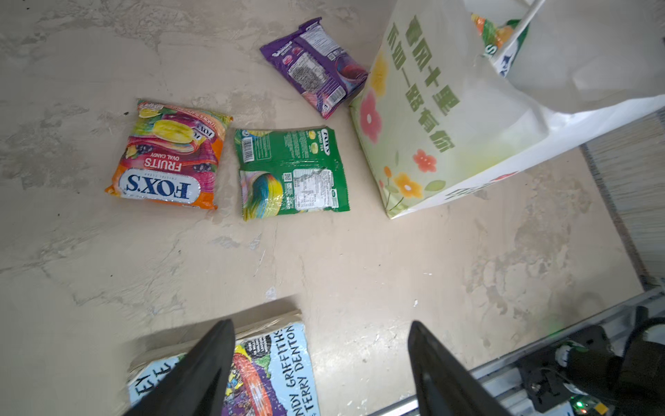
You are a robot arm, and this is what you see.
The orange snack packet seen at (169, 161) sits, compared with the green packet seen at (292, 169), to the left in the photo.
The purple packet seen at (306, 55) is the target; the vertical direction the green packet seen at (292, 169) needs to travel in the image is up.
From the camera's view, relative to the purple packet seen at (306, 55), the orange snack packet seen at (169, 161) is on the left.
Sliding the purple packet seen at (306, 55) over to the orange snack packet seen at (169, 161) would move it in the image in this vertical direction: down.
